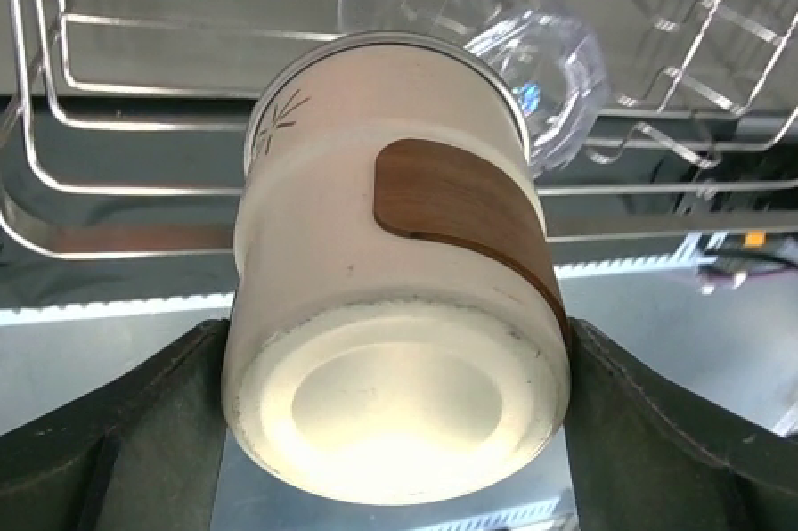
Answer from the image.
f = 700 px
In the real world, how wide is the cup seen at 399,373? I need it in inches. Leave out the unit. 2.3
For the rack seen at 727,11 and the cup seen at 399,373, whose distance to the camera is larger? rack
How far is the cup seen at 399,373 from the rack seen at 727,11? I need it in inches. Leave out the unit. 14.0
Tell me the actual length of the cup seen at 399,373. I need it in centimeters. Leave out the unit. 10.5
